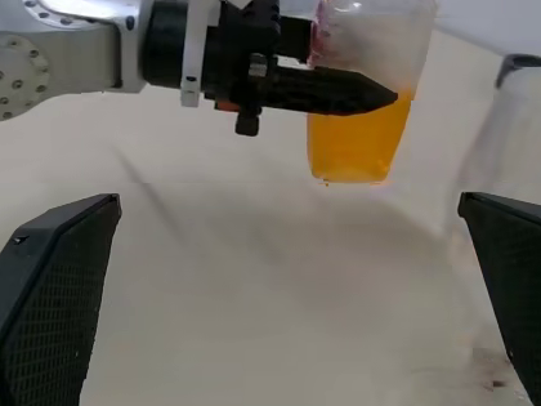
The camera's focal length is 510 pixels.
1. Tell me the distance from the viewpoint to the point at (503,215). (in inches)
Maybe 3.6 inches.
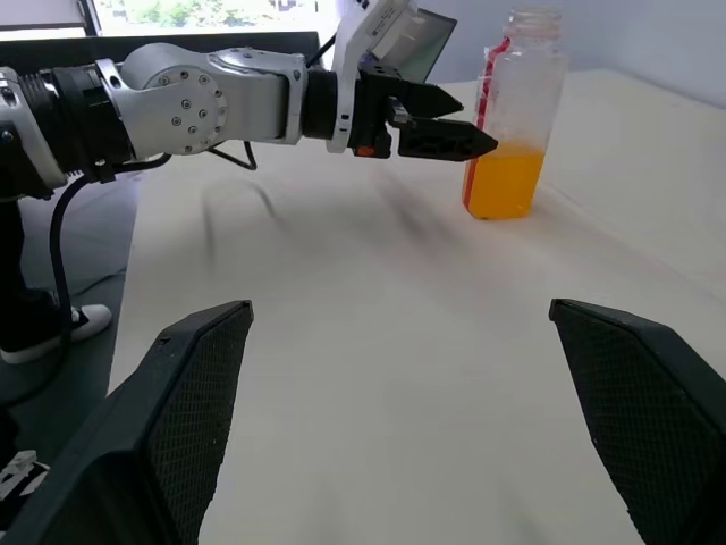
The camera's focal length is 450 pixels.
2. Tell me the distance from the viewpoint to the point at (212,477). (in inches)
Maybe 3.0 inches.
